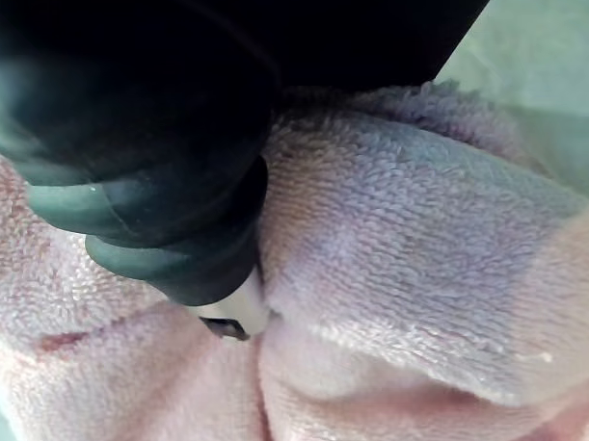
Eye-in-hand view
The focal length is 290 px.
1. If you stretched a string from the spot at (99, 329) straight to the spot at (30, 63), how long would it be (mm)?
65 mm.
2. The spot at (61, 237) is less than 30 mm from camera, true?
No.
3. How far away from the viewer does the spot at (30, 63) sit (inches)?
1.5 in.
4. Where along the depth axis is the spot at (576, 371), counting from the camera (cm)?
7.6 cm.
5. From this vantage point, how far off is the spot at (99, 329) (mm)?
74 mm.
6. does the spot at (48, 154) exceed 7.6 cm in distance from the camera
No.
